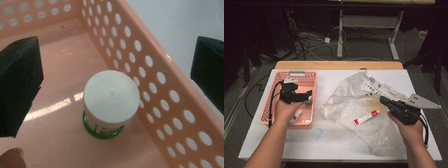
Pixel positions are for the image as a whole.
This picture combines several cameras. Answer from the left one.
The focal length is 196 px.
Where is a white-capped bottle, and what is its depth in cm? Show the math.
Location: (112, 101)
Edges: (84, 104), (139, 104)
Apparent span = 139 - 84 = 55 px
True span ≈ 3.8 cm
Distance from the camera = focal length * true span / apparent span = 196 * 3.8 / 55 = 13.5 cm
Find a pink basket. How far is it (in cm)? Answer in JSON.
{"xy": [168, 97], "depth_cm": 13.5}
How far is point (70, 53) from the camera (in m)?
0.216
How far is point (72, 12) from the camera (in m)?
0.229
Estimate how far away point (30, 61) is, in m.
0.090
